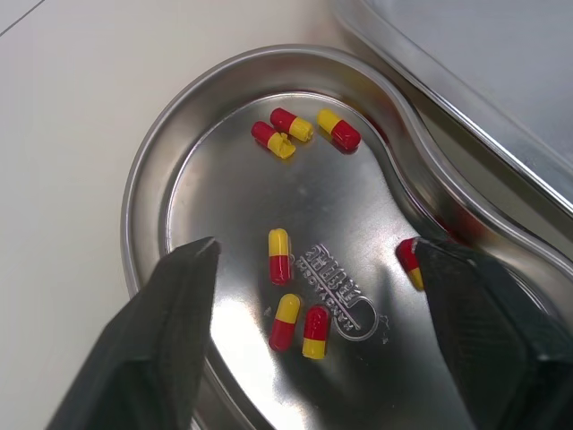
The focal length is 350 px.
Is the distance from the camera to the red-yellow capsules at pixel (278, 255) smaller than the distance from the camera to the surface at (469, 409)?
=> Nope.
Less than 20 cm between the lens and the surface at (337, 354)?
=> Yep.
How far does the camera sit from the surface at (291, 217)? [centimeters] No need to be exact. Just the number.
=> 14
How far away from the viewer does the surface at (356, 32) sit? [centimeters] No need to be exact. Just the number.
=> 13
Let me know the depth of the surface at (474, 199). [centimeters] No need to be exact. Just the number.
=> 11
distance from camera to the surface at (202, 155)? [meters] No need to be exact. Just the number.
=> 0.15
